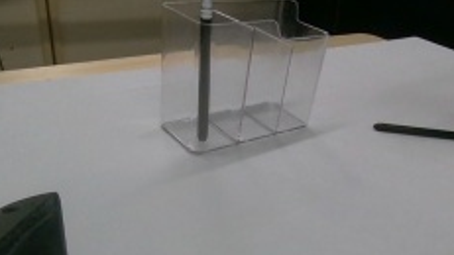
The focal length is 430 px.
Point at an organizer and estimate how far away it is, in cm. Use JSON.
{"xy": [266, 48], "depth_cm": 31.5}
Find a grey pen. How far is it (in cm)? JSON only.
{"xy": [205, 14], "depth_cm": 27.4}
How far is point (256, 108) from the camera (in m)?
0.342
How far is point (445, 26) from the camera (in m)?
1.215
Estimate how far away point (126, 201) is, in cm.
27.8
